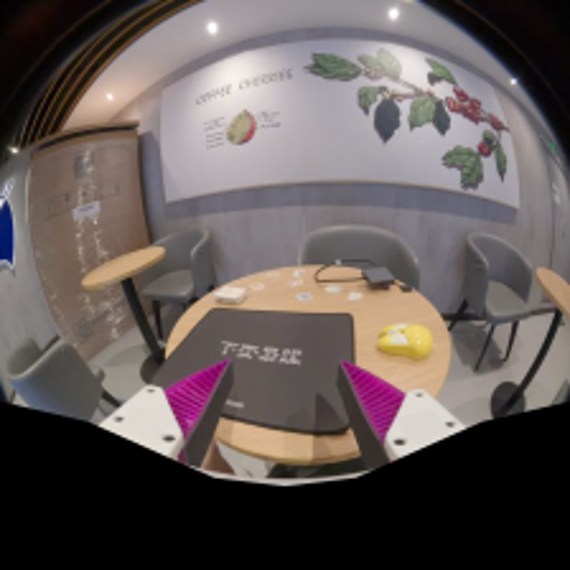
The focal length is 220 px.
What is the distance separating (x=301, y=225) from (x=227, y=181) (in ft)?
2.053

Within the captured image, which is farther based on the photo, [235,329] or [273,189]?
[273,189]

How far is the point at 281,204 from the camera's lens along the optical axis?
1.467m

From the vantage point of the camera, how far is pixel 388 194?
123.9cm

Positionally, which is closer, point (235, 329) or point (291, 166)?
point (235, 329)

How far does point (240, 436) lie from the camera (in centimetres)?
21.1

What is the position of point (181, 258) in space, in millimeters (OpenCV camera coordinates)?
(-895, -224, 1777)

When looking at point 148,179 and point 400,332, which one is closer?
point 400,332

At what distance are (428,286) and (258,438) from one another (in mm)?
1674

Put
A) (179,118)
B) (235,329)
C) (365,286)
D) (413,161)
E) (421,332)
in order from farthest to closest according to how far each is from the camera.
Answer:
1. (179,118)
2. (413,161)
3. (365,286)
4. (235,329)
5. (421,332)

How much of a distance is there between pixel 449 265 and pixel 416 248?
0.330 m

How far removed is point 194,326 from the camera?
0.412 meters

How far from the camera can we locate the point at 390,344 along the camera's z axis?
0.995 ft

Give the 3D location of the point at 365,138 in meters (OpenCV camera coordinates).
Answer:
(0.488, -0.891, 1.084)

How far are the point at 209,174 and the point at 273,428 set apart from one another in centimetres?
167.6

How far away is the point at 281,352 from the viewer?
0.337 meters

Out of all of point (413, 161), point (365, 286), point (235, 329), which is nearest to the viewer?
point (235, 329)

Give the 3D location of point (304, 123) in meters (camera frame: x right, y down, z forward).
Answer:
(0.117, -1.011, 1.129)

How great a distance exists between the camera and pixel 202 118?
122.3cm

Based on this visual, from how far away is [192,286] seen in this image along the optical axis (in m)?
1.470

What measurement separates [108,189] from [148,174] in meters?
0.456

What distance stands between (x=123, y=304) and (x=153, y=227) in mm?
799

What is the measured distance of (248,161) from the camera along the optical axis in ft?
4.419
